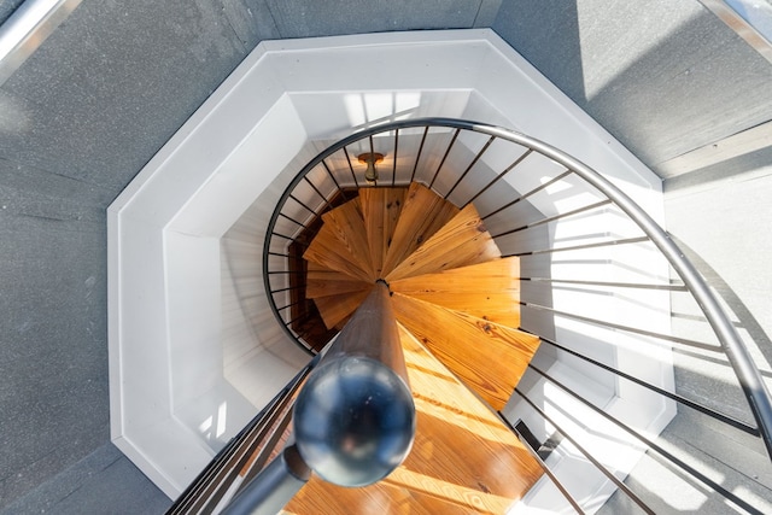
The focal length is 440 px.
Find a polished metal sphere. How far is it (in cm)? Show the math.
Location: (354, 421)
Edges: (349, 485), (358, 357)
Size in the image = √((358 - 349)² + (485 - 357)²) = 128 px
True size ≈ 10.5 cm
Distance from the camera = focal length × true size / size in the image = 440 × 10.5 / 128 = 36.1 cm
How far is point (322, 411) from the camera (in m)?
0.36
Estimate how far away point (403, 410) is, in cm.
36.9
